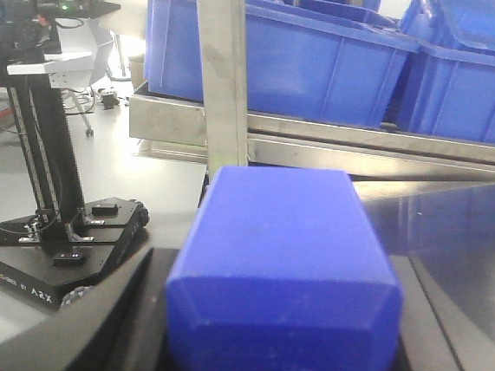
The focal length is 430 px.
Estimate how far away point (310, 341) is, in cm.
7.2
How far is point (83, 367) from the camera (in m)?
0.066
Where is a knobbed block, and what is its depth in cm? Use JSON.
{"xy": [282, 251], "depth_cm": 8.2}
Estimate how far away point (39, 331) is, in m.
0.074
